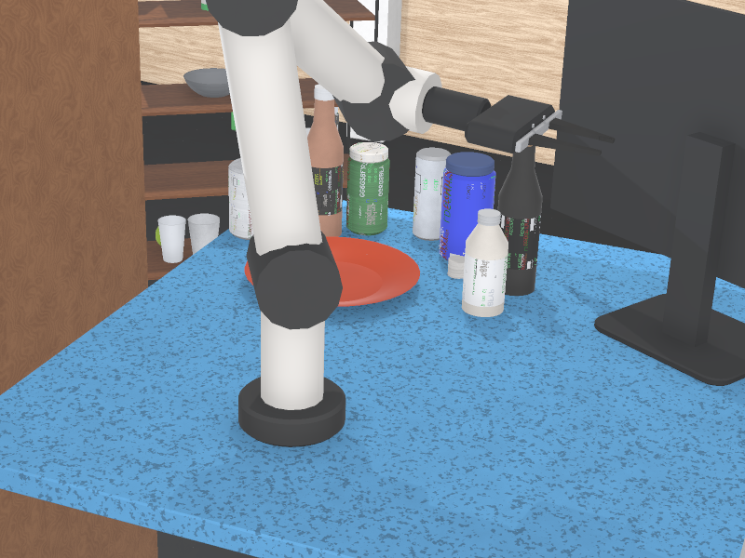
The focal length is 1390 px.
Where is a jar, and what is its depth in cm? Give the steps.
Position in the image: (464, 198)
Edge pixels: (463, 255), (471, 152)
Span in pixels = sqrt((471 - 463)**2 + (255 - 152)**2) = 103 px
True span ~ 15.0 cm
Depth = focal length * true span / span in pixels = 1390 * 15.0 / 103 = 202.4 cm
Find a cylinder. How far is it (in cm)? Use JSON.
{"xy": [456, 267], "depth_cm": 198.5}
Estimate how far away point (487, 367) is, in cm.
174.1
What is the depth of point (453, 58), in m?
5.097
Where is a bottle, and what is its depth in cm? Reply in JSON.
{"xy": [327, 163], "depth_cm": 206.0}
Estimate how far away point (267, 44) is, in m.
1.383
